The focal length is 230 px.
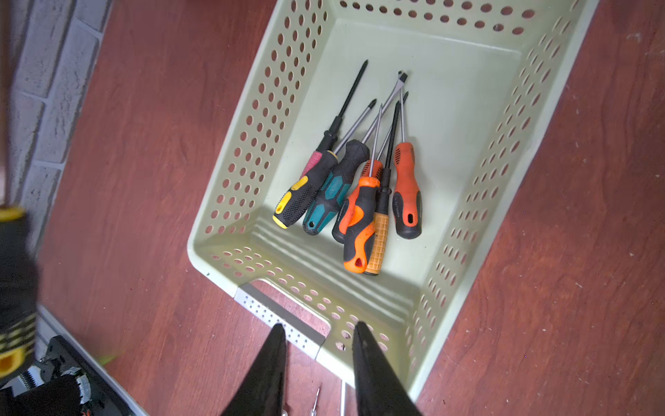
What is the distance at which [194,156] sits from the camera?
1.065ft

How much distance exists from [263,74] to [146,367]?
1.299 ft

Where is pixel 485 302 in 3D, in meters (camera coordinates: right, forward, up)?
(0.143, 0.205, -0.079)

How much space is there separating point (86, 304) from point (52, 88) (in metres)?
0.406

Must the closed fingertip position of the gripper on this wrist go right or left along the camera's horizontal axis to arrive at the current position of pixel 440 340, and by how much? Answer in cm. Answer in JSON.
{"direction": "right", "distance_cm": 7.1}

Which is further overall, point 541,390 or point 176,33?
point 176,33

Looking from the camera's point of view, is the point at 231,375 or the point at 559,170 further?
the point at 231,375

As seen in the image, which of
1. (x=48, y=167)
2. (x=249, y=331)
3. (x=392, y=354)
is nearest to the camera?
(x=392, y=354)

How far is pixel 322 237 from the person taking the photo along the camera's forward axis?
0.839ft

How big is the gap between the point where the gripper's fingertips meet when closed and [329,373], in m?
0.186

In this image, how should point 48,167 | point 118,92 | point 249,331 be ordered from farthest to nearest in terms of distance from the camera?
point 48,167, point 118,92, point 249,331

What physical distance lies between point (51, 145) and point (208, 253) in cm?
54.1

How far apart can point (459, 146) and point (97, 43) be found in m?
0.688

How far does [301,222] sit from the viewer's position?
26.3 cm

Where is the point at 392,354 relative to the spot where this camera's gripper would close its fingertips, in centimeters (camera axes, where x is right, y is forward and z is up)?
(5.5, 9.2, -6.1)

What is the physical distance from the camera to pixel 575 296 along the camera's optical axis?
0.610 feet

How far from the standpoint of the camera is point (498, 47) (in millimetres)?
211

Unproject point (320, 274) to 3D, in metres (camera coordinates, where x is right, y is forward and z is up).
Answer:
(-0.003, 0.253, -0.070)

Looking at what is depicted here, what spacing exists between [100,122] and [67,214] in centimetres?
16.3

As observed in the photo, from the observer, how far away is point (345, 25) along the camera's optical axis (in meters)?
0.262

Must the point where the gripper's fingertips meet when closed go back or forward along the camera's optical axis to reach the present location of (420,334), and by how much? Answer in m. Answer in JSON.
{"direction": "forward", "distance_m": 0.074}

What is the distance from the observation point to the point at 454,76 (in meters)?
0.222

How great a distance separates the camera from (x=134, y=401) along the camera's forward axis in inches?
13.11

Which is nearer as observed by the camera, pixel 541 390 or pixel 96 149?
pixel 541 390

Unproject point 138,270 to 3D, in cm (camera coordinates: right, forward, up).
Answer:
(-27.4, 34.5, -9.0)

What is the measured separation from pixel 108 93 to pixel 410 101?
0.489 metres

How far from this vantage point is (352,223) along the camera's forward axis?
207mm
